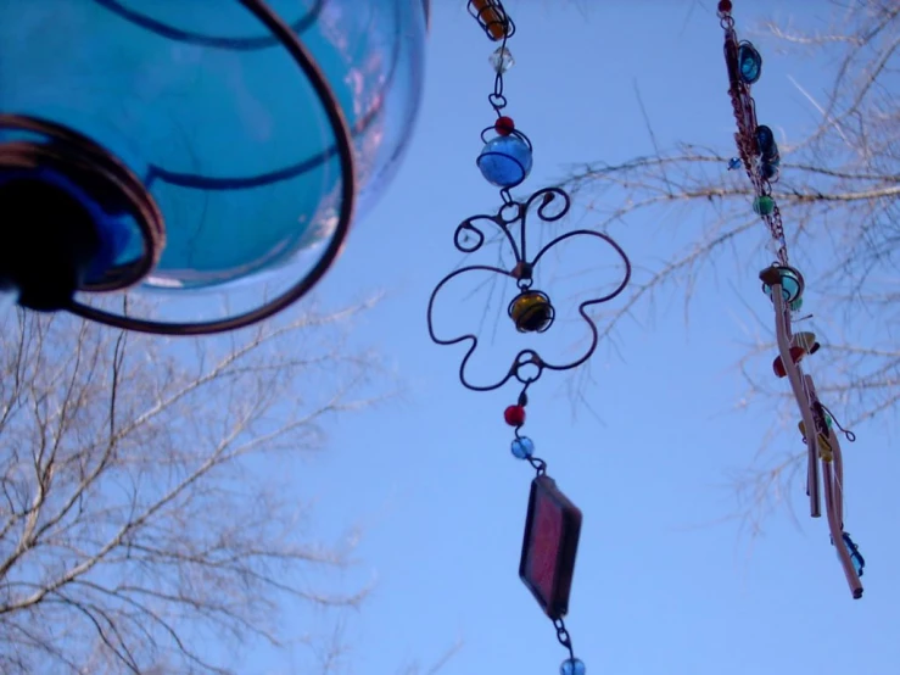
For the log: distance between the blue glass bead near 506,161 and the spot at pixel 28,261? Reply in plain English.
The segment joining the blue glass bead near 506,161 and the spot at pixel 28,261 has a length of 0.190 meters.
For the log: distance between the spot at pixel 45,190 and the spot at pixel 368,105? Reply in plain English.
The segment joining the spot at pixel 45,190 and the spot at pixel 368,105 has a length of 0.066 meters.
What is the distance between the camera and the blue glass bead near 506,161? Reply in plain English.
The camera depth at the blue glass bead near 506,161 is 0.425 meters.
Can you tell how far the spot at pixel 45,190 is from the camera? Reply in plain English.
From the lens, the spot at pixel 45,190 is about 0.268 meters away.
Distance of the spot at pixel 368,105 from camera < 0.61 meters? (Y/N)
Y
